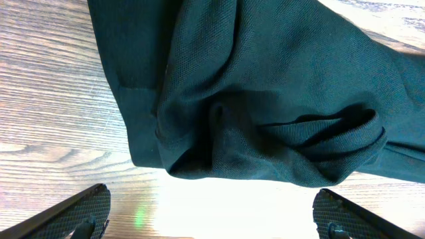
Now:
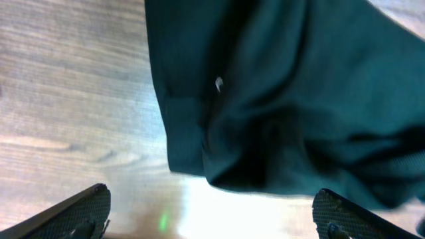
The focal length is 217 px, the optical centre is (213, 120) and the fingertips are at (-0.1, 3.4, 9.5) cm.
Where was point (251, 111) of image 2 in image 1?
[198, 96]
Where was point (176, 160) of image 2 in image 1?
[138, 153]
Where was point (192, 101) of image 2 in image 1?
[145, 92]
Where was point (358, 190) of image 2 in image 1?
[305, 168]
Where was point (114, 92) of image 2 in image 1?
[66, 88]
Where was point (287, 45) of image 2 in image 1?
[222, 27]
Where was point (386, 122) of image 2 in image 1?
[328, 102]
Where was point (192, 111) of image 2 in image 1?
[148, 102]
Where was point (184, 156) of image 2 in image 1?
[143, 147]
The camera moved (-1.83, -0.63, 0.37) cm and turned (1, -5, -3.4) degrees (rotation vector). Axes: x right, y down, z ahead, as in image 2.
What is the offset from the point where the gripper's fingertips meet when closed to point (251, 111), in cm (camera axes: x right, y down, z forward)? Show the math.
In image 1: (198, 96)
Lens distortion: small
Corrected for the turn = (198, 96) rotated by (-1, 5, 3.4) degrees = (218, 100)
Disparity in x = 218 - 251 = -33 px
Pixels from centre = 218 - 213 = 5 px
Depth = (focal length * move right - pixels from centre * move ahead) / disparity = (217 * (-1.83) - 5 * 0.37) / (-33) = (-397.11 - 1.85) / (-33) = -398.96 / (-33) = 12.1 cm
Right of the camera = (x - centre x) * depth / focal length = (251 - 213) * 12.1 / 217 = 2.1 cm
Down from the camera = (y - centre y) * depth / focal length = (111 - 120) * 12.1 / 217 = -0.5 cm
From the fingertips = (right, down, depth) - fingertips = (2.1, -0.5, 12.1) - (-0.1, 3.4, 9.5) = (2.2, -3.9, 2.6) cm
Between the fingers? no
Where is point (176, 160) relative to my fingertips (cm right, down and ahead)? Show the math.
In image 1: (138, 153)
Lens distortion: small
Corrected for the turn = (138, 153) rotated by (-1, 5, 3.4) degrees = (157, 152)
Disparity in x = 157 - 176 = -19 px
Pixels from centre = 157 - 213 = -56 px
Depth = (focal length * move right - pixels from centre * move ahead) / disparity = (217 * (-1.83) - (-56) * 0.37) / (-19) = (-397.11 - (-20.72)) / (-19) = -376.39 / (-19) = 19.8 cm
Right of the camera: about -3.3 cm
Down from the camera: about 3.8 cm
From the fingertips = (right, down, depth) - fingertips = (-3.3, 3.8, 19.8) - (-0.1, 3.4, 9.5) = (-3.2, 0.4, 10.3) cm
Between the fingers? no
